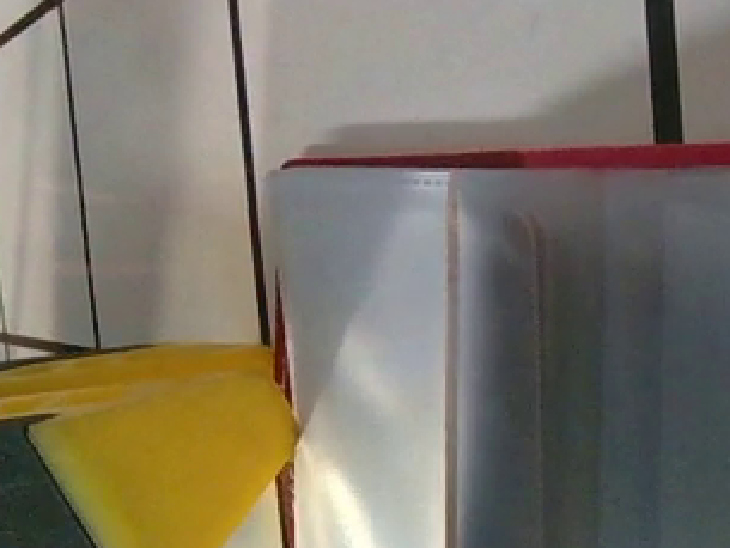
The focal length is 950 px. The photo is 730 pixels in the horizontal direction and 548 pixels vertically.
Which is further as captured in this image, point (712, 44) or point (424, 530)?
point (424, 530)

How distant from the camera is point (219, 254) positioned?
202mm

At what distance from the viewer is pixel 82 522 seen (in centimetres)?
13.6

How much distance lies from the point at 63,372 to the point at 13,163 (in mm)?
162

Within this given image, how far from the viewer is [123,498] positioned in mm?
137

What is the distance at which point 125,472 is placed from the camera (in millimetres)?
139

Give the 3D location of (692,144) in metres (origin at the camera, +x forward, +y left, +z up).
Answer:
(0.101, -0.036, 0.014)

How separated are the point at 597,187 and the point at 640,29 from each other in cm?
1.9

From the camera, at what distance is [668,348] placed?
10.1 centimetres

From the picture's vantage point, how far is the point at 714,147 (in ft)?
0.324

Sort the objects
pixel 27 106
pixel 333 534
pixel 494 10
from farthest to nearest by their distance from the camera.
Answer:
pixel 27 106
pixel 333 534
pixel 494 10

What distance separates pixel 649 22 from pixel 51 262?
0.232m

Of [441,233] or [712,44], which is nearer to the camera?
[712,44]

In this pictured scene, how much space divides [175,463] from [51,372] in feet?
0.154

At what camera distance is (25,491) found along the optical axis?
0.445ft

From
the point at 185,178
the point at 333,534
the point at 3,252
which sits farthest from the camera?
the point at 3,252

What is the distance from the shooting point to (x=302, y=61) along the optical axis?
0.167 meters

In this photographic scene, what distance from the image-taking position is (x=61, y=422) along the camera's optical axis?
0.444 ft

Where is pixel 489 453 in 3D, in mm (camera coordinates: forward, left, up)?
(125, -17, -24)

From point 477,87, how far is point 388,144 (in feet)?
0.073

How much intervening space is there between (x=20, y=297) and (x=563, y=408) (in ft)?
0.842

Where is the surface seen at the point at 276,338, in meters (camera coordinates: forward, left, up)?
(0.178, 0.016, -0.012)

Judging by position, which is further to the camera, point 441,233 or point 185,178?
point 185,178
